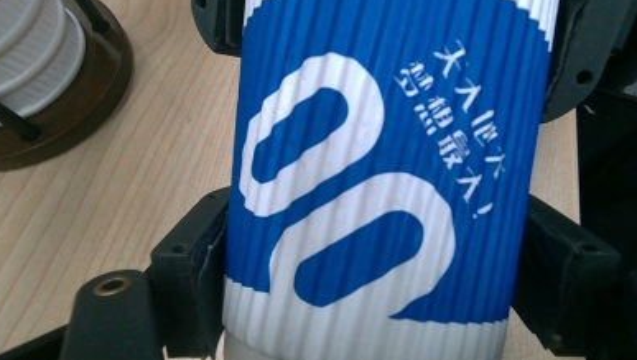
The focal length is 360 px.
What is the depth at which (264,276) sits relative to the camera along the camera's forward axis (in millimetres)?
61

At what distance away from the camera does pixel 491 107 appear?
2.23 inches

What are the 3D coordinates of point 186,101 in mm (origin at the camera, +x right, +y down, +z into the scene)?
(-66, -39, 181)

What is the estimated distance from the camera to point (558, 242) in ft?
0.211

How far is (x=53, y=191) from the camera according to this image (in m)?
0.161

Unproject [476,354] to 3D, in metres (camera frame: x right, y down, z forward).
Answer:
(0.027, 0.030, 0.060)

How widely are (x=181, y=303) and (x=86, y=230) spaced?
0.116 m

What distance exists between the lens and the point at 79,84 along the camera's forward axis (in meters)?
0.170

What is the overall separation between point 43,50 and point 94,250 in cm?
8.7

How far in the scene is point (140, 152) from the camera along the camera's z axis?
169 millimetres

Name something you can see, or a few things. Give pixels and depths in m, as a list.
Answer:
- cup (374, 206): 0.057 m

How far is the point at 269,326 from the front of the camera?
0.061 metres

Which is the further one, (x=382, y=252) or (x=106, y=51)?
(x=106, y=51)

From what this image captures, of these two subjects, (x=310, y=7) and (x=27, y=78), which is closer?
(x=310, y=7)

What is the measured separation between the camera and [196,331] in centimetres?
6.7

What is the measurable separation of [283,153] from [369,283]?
1.00 inches

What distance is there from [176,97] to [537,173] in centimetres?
17.9
